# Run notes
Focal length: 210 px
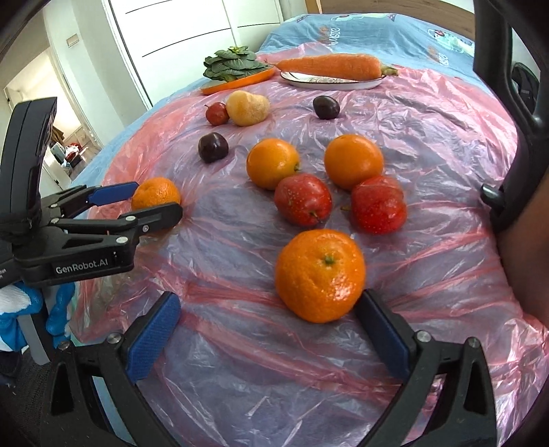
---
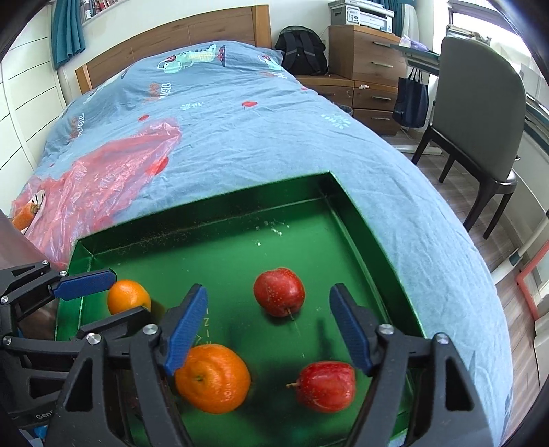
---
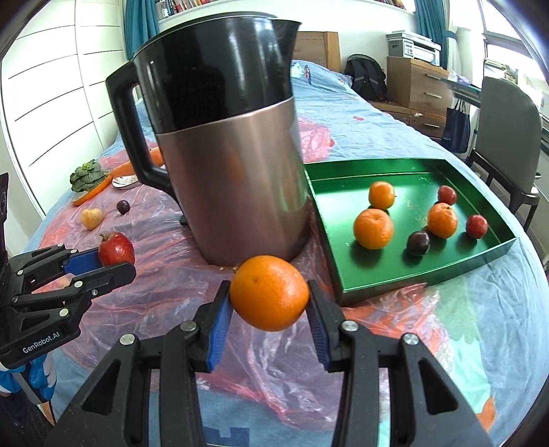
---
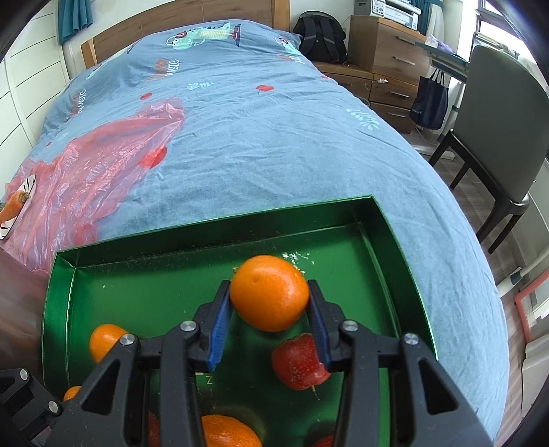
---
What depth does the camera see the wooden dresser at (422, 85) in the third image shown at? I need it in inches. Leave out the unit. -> 38.0
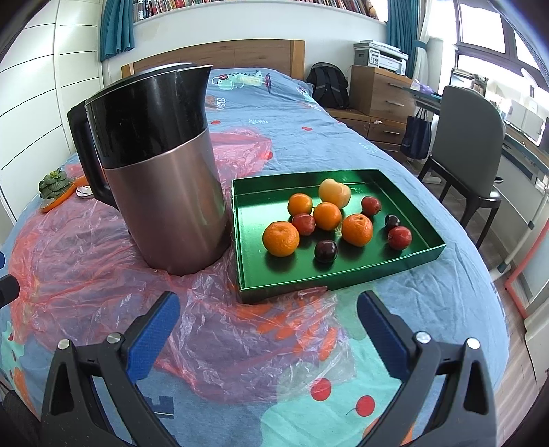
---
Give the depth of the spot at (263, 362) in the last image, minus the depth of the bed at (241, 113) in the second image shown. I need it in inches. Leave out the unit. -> -10.0
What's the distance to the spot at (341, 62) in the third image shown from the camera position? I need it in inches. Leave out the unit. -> 47.7
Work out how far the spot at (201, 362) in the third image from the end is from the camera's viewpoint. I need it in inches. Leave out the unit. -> 2.5
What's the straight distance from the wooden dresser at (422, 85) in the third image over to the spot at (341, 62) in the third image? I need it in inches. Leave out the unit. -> 26.5
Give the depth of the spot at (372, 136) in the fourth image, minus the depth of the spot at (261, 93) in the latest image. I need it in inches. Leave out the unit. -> -31.8
